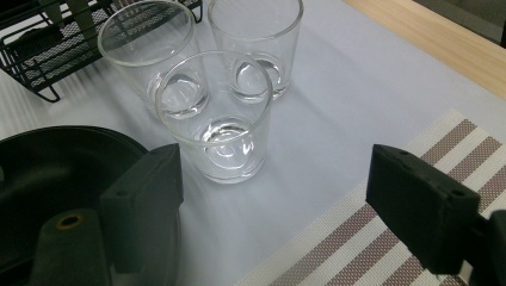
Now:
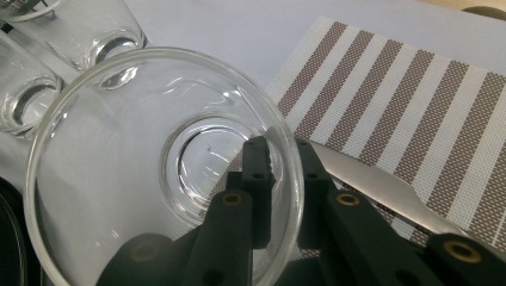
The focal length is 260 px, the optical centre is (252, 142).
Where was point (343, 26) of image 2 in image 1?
[472, 126]
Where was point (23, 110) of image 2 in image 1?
[164, 90]
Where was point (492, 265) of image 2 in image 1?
on the gripper
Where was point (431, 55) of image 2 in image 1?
out of view
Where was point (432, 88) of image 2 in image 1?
out of view
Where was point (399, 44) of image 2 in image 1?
out of view
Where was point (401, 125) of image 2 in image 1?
out of view
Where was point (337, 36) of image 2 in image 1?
[464, 133]
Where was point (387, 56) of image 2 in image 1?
out of view
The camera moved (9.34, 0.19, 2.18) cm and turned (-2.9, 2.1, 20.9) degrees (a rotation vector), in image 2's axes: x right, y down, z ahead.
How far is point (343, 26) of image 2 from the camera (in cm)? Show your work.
In image 1: (472, 126)
Lens distortion: small
Corrected for the turn = (472, 126) rotated by (2.9, -2.1, -20.9) degrees = (437, 39)
Parallax in x = 437 - 343 = 94 px
Pixels from centre = 437 - 252 = 185 px
Depth = (focal length * move right - pixels from centre * move ahead) / parallax = (260 * 9.34 - 185 * 2.18) / 94 = (2428.4 - 403.3) / 94 = 2025.1 / 94 = 21.5 cm
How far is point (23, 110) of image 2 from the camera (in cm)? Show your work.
In image 1: (164, 90)
Lens distortion: small
Corrected for the turn = (164, 90) rotated by (2.9, -2.1, -20.9) degrees = (137, 113)
Parallax in x = 137 - 23 = 114 px
Pixels from centre = 137 - 252 = -115 px
Depth = (focal length * move right - pixels from centre * move ahead) / parallax = (260 * 9.34 - (-115) * 2.18) / 114 = (2428.4 - (-250.7)) / 114 = 2679.1 / 114 = 23.5 cm
